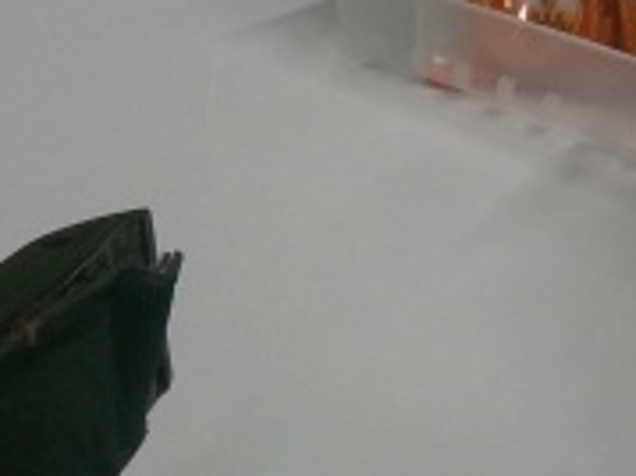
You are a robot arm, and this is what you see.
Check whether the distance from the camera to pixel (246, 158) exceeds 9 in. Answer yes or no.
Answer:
Yes.
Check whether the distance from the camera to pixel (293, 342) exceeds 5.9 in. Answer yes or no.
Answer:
Yes.
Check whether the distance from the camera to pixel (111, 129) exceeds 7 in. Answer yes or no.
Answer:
Yes.
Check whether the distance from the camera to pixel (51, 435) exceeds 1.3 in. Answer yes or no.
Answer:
Yes.
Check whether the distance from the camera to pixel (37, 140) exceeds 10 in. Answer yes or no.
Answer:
Yes.
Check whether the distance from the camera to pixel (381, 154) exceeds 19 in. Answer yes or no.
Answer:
No.
